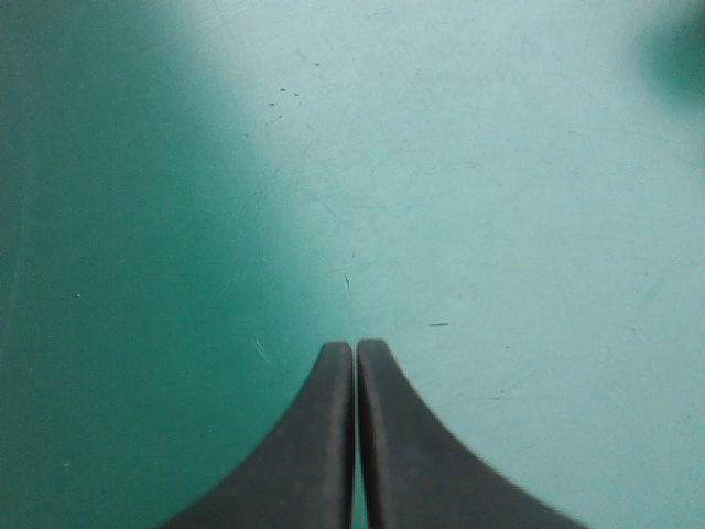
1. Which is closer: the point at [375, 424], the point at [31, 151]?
The point at [375, 424]
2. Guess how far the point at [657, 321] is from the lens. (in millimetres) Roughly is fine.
243 mm
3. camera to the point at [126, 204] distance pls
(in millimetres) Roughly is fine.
322 mm
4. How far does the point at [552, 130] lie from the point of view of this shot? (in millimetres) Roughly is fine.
303 mm
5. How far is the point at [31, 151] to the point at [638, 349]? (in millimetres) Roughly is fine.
365 mm
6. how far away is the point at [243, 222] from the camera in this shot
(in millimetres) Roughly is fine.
304 mm
